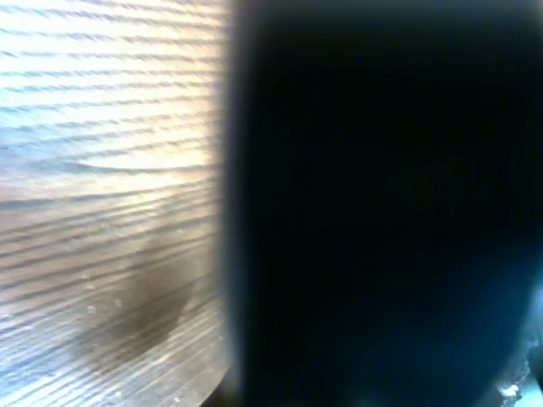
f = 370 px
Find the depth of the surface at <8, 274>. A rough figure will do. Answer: 5 inches
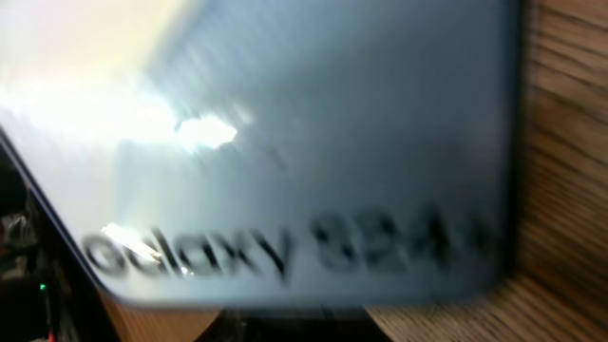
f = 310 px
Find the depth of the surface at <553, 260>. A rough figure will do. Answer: 4 inches
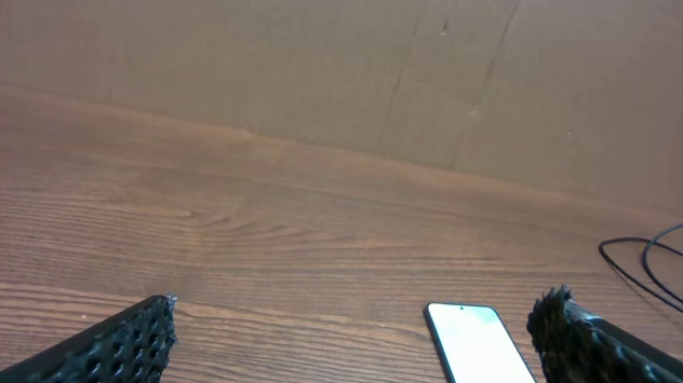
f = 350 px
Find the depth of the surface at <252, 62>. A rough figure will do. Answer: 22 inches
